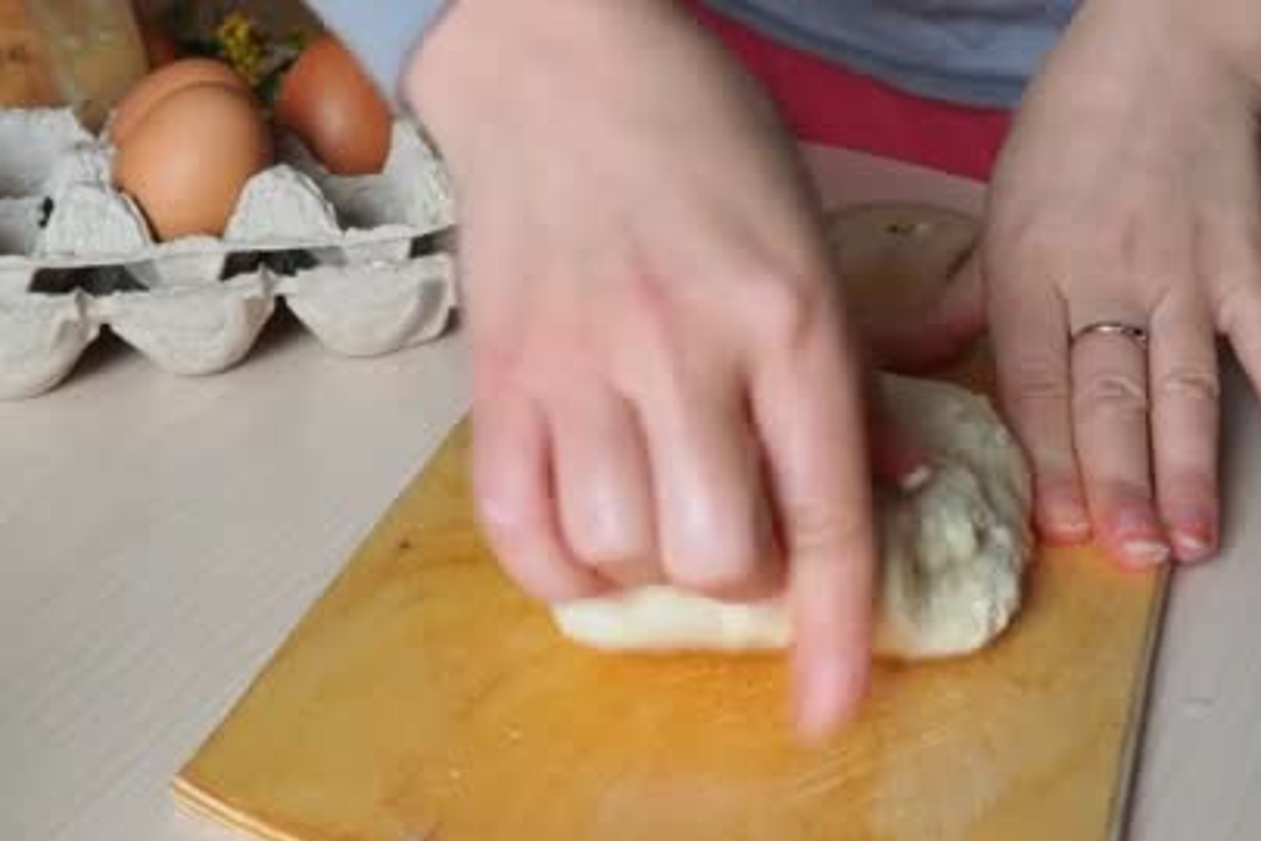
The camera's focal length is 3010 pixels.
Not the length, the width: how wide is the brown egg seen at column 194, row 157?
4.9 centimetres.
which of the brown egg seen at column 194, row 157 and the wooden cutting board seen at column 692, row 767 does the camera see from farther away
The brown egg.
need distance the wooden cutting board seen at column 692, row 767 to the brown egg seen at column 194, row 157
26.2 centimetres.
